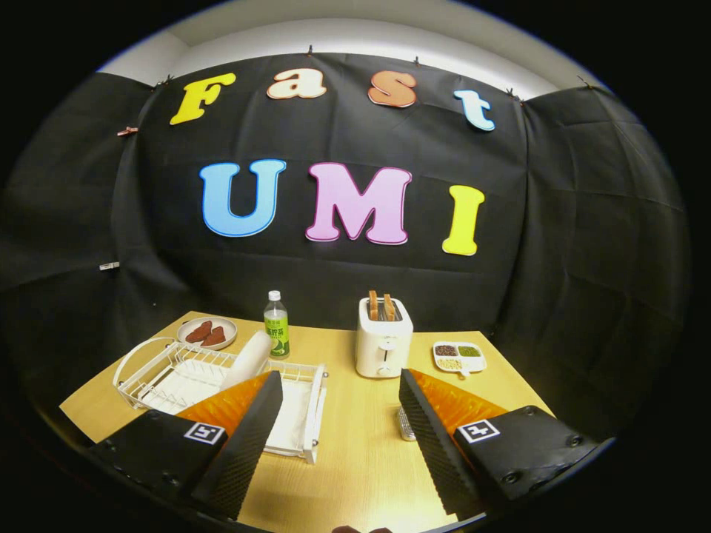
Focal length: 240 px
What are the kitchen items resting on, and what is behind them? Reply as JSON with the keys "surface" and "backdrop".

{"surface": "light wooden table", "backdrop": "black fabric with colourful letters"}

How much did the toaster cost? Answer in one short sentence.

I can't tell what the toaster cost from the photo.

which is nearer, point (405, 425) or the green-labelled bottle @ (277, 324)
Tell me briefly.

Pretty sure it's point (405, 425).

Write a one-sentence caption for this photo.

A two-jawed gripper reaches over a table of kitchen items in front of a black curtain with colourful letters spelling "Fast UMI".

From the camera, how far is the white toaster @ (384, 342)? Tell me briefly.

Maybe 49.5 cm.

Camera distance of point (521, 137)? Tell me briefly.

About 79.6 cm.

